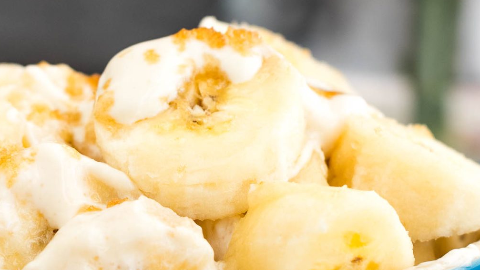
How far is the spot at pixel [123, 128] from me, looking through this camera? Measure in inches. Use a full sentence.
=> Seen from the camera, the spot at pixel [123, 128] lies at a depth of 13.3 in.
i need the depth for the ripe banana chunk located at [201, 119]
Measure in inches. Use a full sentence.
=> The distance from the camera to the ripe banana chunk located at [201, 119] is 13.4 in.
I want to know how far the banana pudding dessert is from the camera. Measure in inches. Use a full sentence.
=> The scene depth at the banana pudding dessert is 13.0 in.
